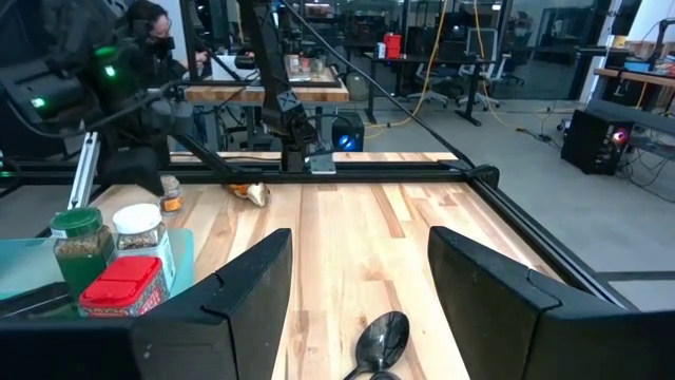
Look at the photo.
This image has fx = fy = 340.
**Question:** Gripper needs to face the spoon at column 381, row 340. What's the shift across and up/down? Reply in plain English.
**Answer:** 3.5 cm to the right and 20.7 cm down.

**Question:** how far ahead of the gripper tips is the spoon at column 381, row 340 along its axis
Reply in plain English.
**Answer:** Something like 17.5 cm.

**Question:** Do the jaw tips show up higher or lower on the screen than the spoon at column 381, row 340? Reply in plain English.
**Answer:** The jaw tips are higher in the picture.

